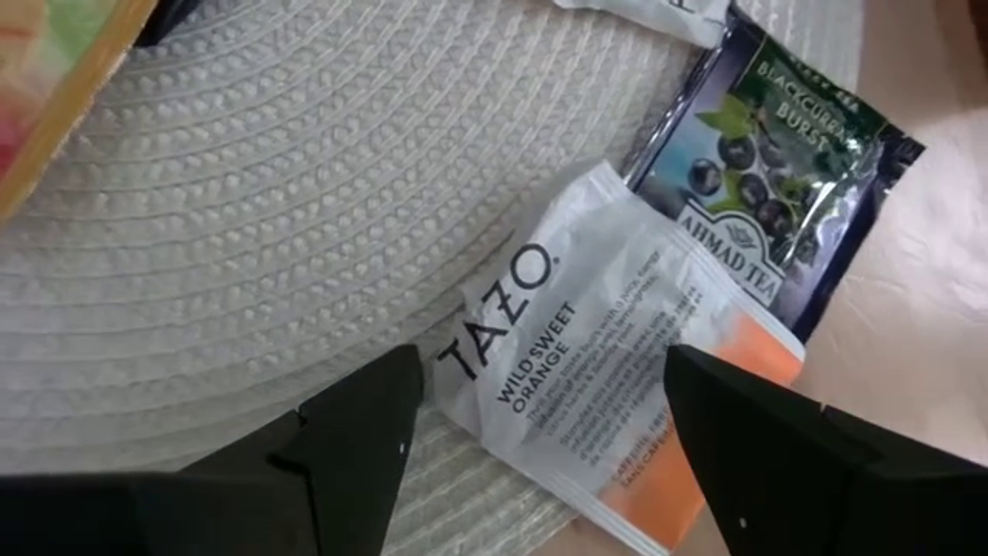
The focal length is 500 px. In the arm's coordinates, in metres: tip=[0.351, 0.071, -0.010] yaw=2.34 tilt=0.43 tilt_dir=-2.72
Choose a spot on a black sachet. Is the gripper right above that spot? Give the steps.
Black sachet: pixel (766, 147)
Spot straight below the gripper: (547, 364)
Error right in the picture ≈ 0.054 m
Error up in the picture ≈ 0.050 m
Picture right, in the arm's axes = (cos(yaw), sin(yaw)) = (cos(2.34), sin(2.34)) = (-0.696, 0.718)
Picture up, in the arm's axes = (-sin(yaw), cos(yaw)) = (-0.718, -0.696)
Move = error right * picture right + error up * picture up = 0.054 * (-0.696, 0.718) + 0.050 * (-0.718, -0.696) = (-0.073, 0.004) m
Goal = tip + move = (0.351, 0.071) + (-0.073, 0.004) = (0.278, 0.075) m
Length of the move = sqrt((-0.073)^2 + 0.004^2) = 0.073 m
Lined up (within 0.02 m)? 0.073 >= 0.02, so no
